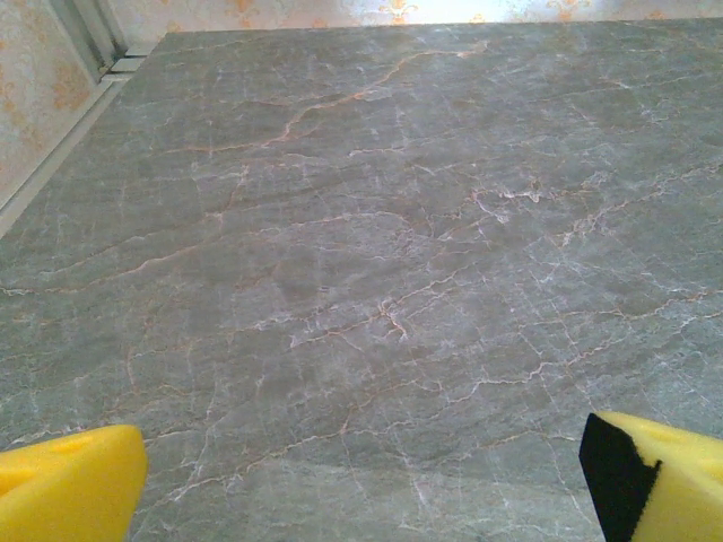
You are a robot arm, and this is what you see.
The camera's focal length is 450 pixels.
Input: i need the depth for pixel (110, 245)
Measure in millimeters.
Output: around 242 mm
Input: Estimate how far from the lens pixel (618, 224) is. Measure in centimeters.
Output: around 22 cm
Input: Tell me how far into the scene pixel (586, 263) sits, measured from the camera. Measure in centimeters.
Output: around 21 cm
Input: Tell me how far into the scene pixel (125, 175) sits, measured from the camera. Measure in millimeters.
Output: around 280 mm
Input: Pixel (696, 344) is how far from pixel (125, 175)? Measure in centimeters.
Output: around 32 cm
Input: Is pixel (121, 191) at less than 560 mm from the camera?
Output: yes
